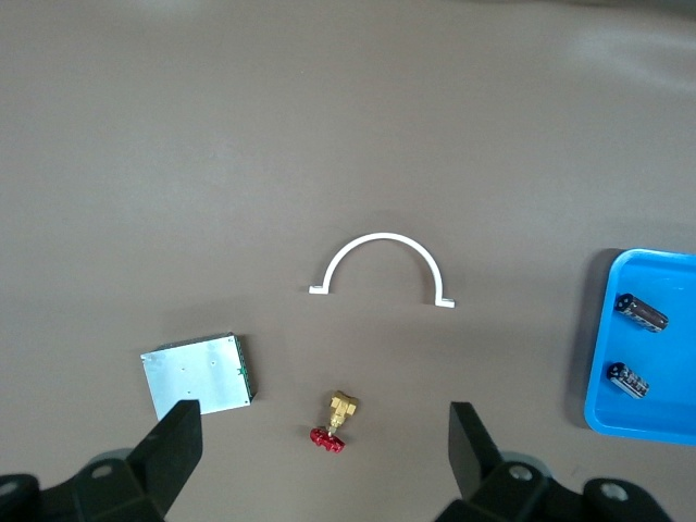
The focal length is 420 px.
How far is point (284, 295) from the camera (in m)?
0.595
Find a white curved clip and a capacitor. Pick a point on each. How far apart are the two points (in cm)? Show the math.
White curved clip: pixel (440, 301), depth: about 57.1 cm
Capacitor: pixel (629, 305), depth: about 57.3 cm
Difference across the image: about 25.9 cm
Depth difference = 57.3 - 57.1 = 0.2 cm
Distance = sqrt(difference across the image^2 + depth difference^2) = sqrt(25.9^2 + 0.2^2) = 25.9 cm
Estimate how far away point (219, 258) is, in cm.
59.0
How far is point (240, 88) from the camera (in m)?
0.569
